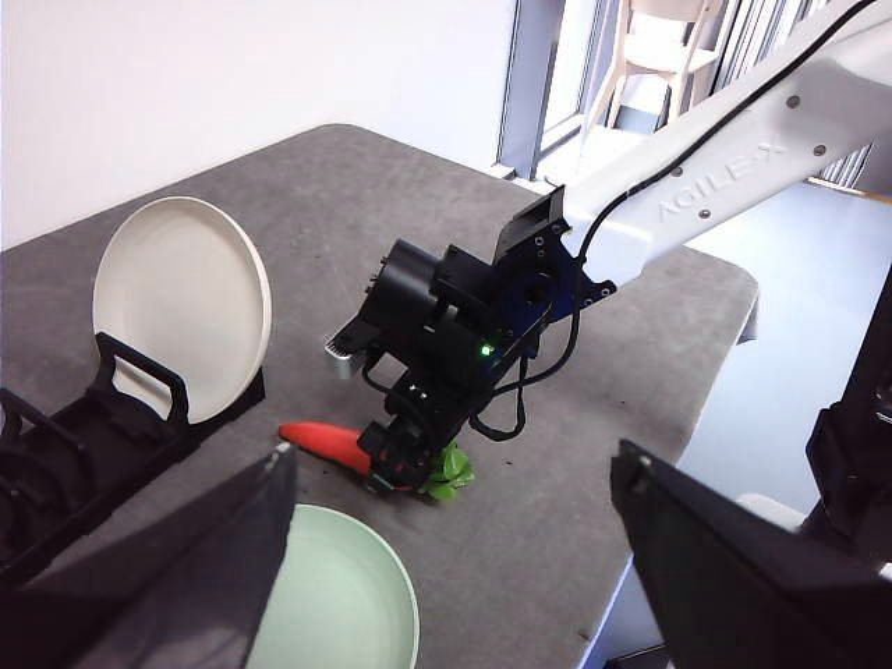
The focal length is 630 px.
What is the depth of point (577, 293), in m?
0.41
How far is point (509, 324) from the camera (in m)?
0.42
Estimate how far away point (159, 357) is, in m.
0.59
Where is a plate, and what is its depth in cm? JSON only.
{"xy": [181, 291], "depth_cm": 58.9}
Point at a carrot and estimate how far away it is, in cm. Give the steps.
Position in the image: (332, 442)
Opposite edges: (321, 457), (334, 426)
Span in pixels = √((334 − 321)² + (457 − 426)²) = 34 px
Actual span ≈ 2.9 cm
Depth = focal length × actual span ÷ span in pixels = 630 × 2.9 ÷ 34 = 53.7 cm
